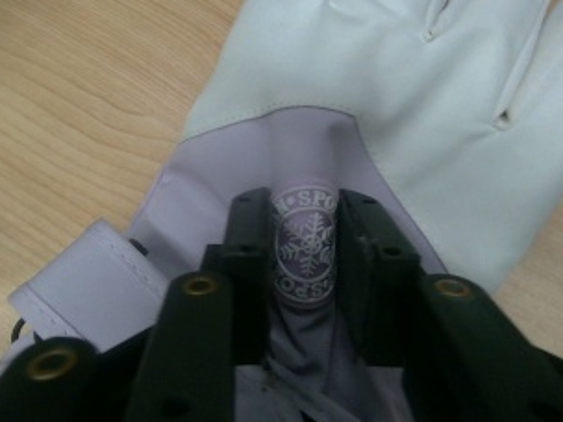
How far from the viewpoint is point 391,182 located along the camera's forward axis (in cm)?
14.9

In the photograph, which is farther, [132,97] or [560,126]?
[132,97]

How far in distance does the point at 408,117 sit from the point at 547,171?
0.050m

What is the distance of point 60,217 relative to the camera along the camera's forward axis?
0.165m

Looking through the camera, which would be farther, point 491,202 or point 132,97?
point 132,97

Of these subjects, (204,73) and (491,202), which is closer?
(491,202)

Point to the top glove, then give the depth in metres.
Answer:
(426, 104), 0.156 metres

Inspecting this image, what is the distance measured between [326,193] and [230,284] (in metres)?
0.039

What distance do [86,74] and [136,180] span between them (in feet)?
0.215

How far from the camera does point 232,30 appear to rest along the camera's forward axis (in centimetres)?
19.2

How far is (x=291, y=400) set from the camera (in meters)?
0.085

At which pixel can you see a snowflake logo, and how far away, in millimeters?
(308, 250), 95 millimeters

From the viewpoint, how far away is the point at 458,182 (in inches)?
5.67

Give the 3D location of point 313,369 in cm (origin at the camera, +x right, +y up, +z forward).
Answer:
(0.7, -3.6, 9.3)

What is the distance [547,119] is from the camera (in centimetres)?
14.5

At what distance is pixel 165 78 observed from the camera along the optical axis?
18.9 cm

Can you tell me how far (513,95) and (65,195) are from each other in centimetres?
18.4

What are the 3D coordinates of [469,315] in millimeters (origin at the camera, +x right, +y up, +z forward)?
(29, -16, 64)

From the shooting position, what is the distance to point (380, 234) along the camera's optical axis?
82 mm
